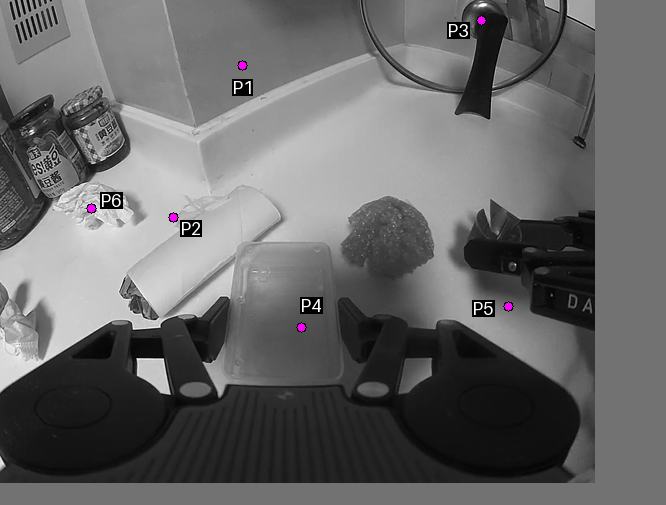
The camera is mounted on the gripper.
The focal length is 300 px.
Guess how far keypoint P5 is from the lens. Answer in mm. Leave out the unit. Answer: 168
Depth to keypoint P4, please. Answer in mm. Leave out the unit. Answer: 139
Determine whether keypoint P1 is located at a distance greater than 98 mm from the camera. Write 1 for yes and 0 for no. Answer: 1
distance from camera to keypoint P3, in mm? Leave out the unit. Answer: 244
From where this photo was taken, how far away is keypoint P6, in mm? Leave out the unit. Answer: 228
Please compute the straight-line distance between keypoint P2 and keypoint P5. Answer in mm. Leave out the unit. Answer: 277
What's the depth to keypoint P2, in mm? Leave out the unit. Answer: 251
